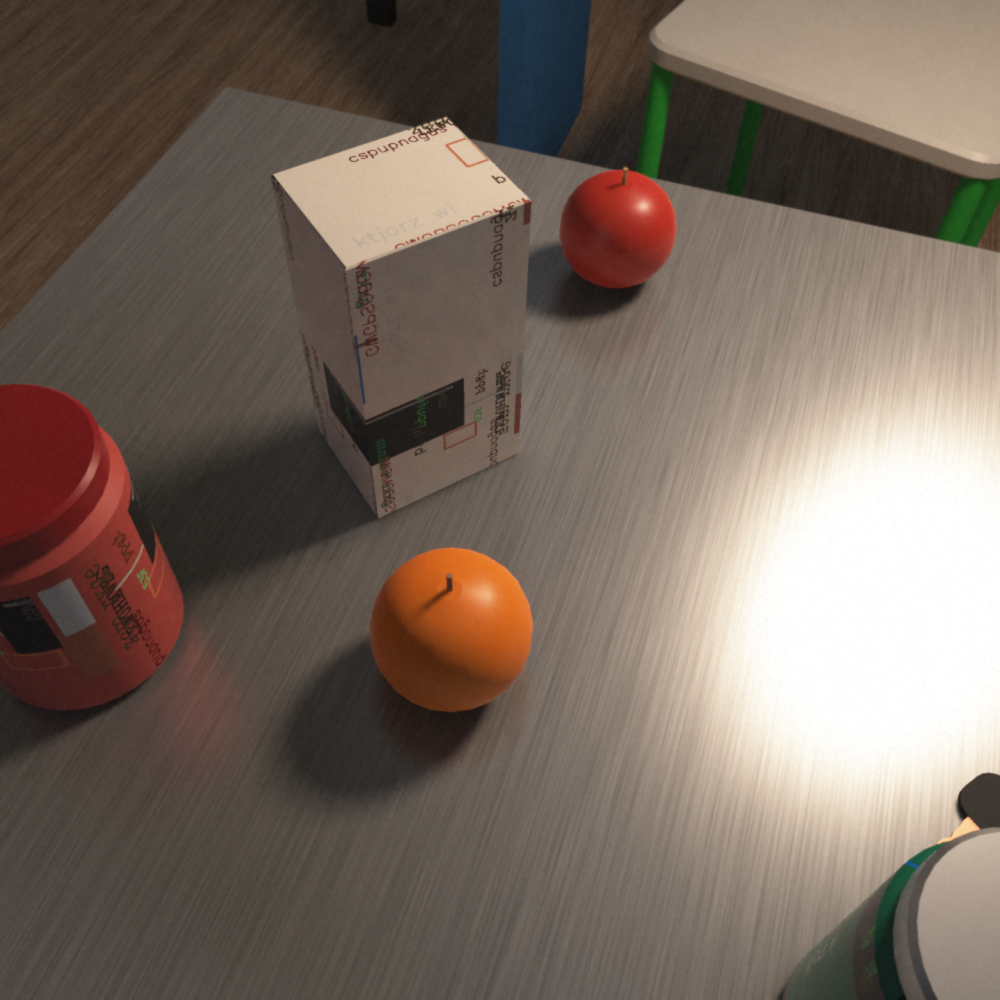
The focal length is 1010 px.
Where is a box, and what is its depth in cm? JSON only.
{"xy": [410, 307], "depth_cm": 41.0}
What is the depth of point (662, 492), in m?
0.518
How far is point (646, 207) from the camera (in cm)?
56.5
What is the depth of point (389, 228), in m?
0.392
